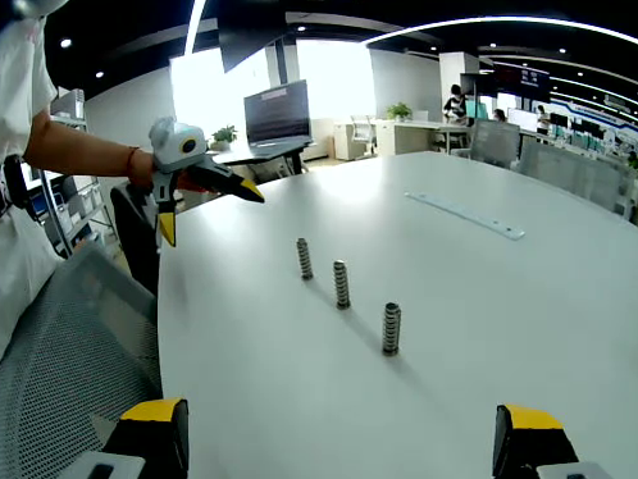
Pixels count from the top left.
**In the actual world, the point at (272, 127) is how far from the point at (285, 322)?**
~91.9 cm.

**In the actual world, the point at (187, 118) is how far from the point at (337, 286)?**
~421.0 cm.

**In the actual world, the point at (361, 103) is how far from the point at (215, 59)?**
~265.9 cm.

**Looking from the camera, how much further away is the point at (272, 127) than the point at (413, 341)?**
~77.4 cm.

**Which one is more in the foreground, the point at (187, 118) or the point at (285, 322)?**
The point at (285, 322).

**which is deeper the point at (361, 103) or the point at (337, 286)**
The point at (361, 103).

